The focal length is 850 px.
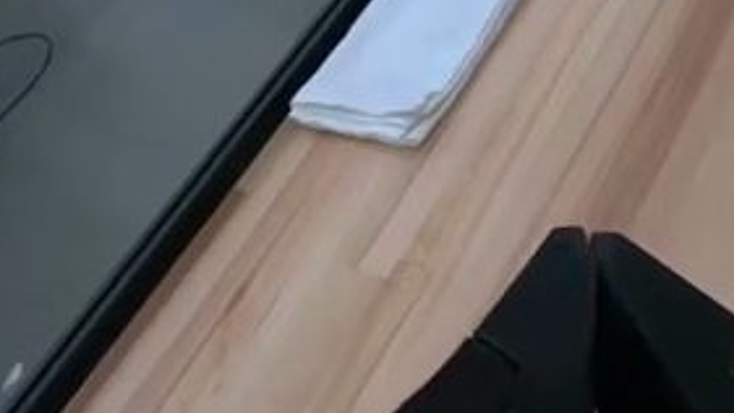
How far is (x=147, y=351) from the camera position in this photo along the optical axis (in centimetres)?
52.8

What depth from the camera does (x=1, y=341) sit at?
7.068ft

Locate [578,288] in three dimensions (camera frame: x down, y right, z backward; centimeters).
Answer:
(0.9, 2.2, -8.6)

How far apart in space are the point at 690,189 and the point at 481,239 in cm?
11.4

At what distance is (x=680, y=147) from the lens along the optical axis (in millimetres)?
430

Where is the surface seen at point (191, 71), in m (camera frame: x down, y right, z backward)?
(-0.389, -0.489, -2.508)

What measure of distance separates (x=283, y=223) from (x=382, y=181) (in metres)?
0.068

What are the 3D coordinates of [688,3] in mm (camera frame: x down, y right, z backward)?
(-124, 196, -487)

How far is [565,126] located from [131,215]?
1.864m

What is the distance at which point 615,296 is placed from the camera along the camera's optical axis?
8.5 centimetres

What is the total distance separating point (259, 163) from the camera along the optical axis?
1.924 feet

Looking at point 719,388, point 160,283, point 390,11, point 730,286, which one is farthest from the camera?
point 390,11

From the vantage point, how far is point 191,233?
1.875 feet

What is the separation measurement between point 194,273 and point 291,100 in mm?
134

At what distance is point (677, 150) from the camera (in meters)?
0.430

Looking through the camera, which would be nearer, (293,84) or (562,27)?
(562,27)

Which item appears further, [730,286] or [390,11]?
[390,11]

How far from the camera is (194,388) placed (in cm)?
49.3

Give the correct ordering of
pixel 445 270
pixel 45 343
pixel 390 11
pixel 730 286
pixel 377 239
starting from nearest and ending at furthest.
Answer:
pixel 730 286, pixel 445 270, pixel 377 239, pixel 390 11, pixel 45 343

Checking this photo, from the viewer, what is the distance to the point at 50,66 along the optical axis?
291.3cm

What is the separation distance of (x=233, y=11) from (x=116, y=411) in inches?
87.90
